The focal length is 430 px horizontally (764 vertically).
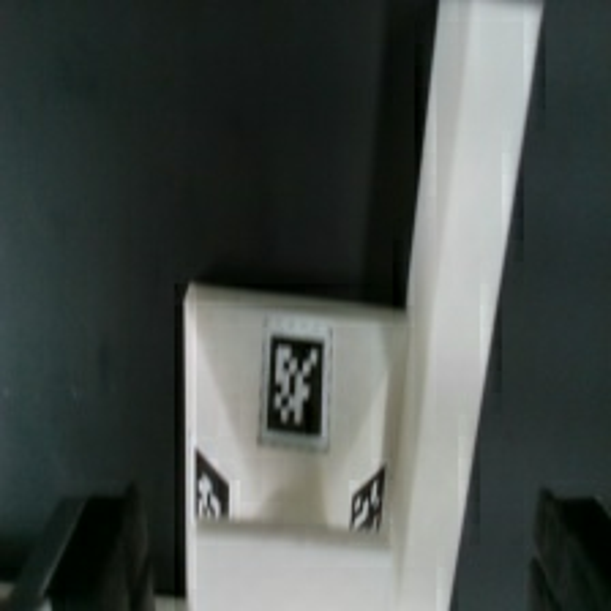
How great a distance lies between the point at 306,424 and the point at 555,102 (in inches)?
4.45

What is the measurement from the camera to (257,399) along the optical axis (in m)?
0.161

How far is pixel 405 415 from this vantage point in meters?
0.166

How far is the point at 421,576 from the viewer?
16.4 cm

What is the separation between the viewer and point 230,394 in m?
0.162

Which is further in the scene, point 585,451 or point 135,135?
point 585,451

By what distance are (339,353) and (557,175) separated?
0.299 feet

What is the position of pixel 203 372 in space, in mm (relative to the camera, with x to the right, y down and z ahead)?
(-40, 15, 163)

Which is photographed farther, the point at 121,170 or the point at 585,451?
the point at 585,451

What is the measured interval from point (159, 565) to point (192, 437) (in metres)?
0.051

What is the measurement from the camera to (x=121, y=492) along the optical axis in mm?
186

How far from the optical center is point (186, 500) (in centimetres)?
18.0

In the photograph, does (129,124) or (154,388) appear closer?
(129,124)

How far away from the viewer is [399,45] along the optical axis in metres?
0.152

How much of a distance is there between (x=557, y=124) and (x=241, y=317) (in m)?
0.124

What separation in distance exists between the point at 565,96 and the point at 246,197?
119 mm

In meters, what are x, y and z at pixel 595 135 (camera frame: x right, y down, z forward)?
(0.107, -0.035, 0.162)

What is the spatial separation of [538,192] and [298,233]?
0.092 metres

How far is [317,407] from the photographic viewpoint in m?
0.161

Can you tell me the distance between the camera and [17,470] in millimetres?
183

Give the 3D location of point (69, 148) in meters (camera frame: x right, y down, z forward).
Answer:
(-0.086, -0.031, 0.156)
